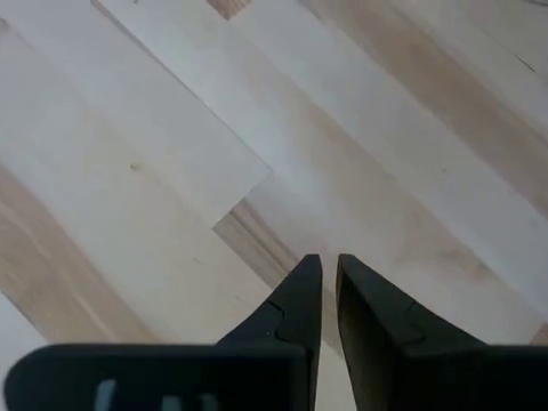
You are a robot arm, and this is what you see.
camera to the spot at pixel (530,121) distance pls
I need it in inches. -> Around 8.1 in.
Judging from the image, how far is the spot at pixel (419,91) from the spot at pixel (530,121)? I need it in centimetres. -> About 6.8 cm.
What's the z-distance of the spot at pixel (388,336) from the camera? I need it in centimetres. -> Roughly 6.7 cm.
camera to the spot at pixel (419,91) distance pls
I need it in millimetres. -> I'd say 208 mm.
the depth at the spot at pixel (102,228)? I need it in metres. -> 0.189 m from the camera.
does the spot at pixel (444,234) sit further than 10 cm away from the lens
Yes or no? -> Yes.
